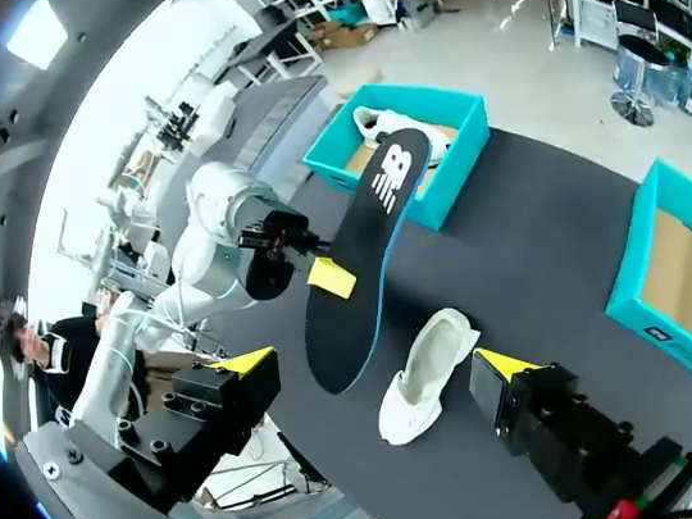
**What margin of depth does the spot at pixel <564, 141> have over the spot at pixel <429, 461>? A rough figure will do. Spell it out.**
Six hundred eighty-seven millimetres

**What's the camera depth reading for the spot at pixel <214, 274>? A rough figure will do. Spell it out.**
Three hundred seventy-eight millimetres

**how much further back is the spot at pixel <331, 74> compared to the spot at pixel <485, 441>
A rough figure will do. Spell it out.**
Two thousand two hundred fifty-six millimetres

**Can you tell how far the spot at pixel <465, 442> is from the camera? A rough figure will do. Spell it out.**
Three hundred ninety millimetres

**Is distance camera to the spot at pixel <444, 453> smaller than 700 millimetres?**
Yes

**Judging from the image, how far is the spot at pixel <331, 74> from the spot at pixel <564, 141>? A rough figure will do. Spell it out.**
Two thousand five hundred ninety-two millimetres

